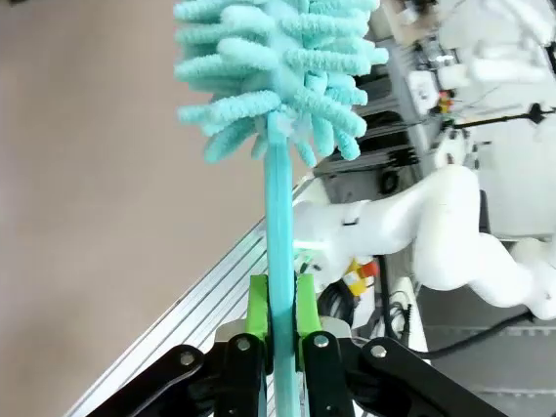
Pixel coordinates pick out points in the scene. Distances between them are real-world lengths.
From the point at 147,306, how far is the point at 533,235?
4.07m

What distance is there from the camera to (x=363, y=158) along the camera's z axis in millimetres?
1871

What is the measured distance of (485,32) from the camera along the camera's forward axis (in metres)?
2.38

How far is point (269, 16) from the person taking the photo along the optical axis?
0.327 feet

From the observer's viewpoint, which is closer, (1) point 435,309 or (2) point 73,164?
(2) point 73,164

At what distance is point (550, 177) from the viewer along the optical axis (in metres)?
2.71

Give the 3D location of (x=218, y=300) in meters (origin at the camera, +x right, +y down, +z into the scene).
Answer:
(-0.081, 0.124, 0.465)

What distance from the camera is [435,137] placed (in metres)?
1.82

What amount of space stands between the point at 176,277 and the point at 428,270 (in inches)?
15.63

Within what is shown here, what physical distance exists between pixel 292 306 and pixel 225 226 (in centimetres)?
36.0

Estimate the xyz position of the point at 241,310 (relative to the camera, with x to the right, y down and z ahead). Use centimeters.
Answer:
(-5.2, 14.6, 49.6)

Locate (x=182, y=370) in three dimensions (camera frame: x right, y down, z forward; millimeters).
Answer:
(-29, 48, 96)

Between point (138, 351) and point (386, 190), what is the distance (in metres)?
2.81

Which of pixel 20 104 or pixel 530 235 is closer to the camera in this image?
pixel 20 104

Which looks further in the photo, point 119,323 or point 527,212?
point 527,212

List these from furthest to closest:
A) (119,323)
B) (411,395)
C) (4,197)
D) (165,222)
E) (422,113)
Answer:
(422,113)
(165,222)
(119,323)
(4,197)
(411,395)

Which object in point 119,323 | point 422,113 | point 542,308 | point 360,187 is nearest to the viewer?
point 119,323

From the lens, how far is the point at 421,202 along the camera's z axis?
0.63 meters

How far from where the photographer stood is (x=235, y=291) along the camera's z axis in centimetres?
48.8

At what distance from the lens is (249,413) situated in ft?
0.26

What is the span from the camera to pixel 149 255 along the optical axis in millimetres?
389

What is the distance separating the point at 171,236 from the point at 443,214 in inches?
17.42

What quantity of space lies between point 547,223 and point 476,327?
1461 mm
